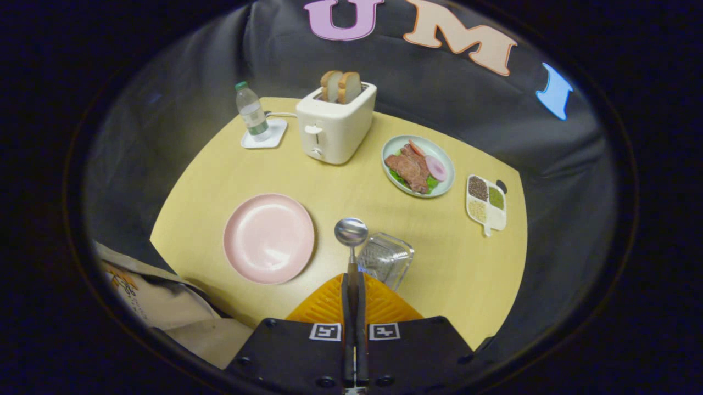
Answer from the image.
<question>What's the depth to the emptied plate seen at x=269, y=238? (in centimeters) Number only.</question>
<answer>35.4</answer>
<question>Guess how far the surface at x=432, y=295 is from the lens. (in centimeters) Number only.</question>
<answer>31.8</answer>
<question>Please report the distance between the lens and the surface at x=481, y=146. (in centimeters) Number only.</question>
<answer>56.4</answer>
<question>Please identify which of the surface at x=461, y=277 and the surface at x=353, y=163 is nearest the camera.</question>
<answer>surface at x=461, y=277</answer>
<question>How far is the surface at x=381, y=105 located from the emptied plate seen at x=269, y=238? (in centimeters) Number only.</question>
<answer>65.9</answer>
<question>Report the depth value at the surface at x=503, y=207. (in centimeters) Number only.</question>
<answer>40.5</answer>
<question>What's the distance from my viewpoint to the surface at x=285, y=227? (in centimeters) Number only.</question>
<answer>36.7</answer>
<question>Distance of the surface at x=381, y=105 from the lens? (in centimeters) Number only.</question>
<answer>60.4</answer>
